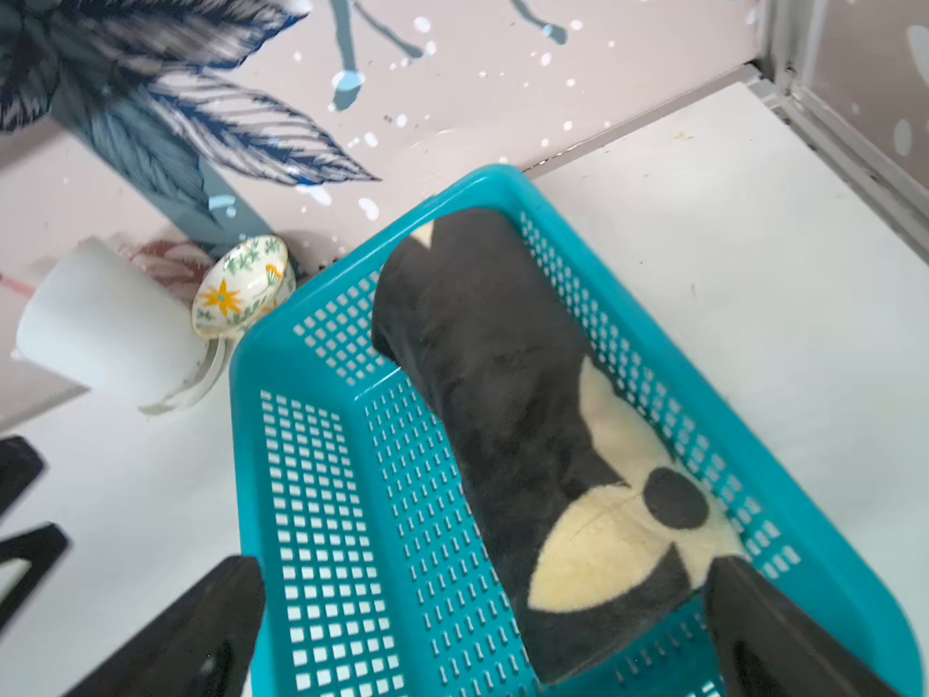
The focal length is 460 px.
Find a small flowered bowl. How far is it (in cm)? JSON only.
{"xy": [241, 288], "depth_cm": 49.3}
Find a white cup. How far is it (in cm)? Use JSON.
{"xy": [108, 329], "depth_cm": 40.2}
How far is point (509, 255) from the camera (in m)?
0.324
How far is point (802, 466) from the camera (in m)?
0.284
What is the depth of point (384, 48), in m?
0.428
